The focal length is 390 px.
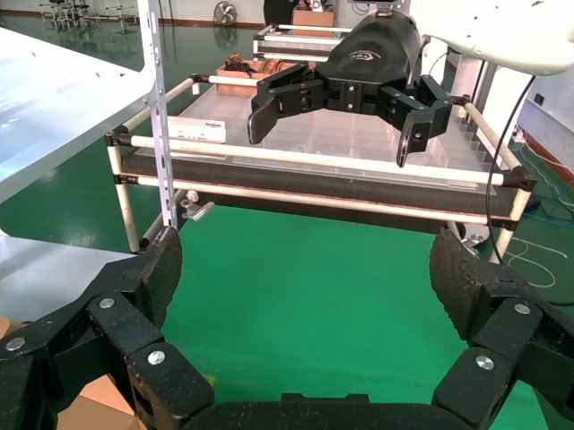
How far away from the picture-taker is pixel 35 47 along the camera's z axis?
631 millimetres

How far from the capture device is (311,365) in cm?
52.6

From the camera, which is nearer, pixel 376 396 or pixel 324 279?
pixel 376 396

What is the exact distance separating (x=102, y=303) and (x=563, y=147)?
3.289 metres

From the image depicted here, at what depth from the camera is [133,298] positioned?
11.4 cm

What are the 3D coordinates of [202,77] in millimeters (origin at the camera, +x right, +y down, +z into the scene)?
(-340, -552, 1568)

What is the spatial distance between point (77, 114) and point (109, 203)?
1.873 m

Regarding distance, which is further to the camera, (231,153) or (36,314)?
(231,153)

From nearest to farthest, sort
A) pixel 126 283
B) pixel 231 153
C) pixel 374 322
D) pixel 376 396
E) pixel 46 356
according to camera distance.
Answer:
pixel 46 356 → pixel 126 283 → pixel 376 396 → pixel 374 322 → pixel 231 153

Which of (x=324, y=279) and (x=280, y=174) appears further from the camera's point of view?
(x=280, y=174)

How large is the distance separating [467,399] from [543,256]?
2.303m

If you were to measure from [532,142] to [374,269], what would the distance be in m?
3.031

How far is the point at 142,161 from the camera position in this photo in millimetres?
1068

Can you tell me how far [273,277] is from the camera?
669mm

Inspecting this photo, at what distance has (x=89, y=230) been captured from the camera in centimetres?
203.3

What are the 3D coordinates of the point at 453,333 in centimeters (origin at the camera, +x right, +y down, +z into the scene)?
(25.2, 18.0, 58.6)

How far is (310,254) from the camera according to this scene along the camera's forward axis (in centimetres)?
72.3

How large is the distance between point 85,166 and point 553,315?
2.897 m

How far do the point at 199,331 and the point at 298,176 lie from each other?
541mm

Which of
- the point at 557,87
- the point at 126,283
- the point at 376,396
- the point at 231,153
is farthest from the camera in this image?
the point at 557,87

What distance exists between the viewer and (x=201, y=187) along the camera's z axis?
1026 millimetres

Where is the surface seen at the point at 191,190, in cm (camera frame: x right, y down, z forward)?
(-25.7, -6.6, 105.2)

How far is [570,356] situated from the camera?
0.316ft
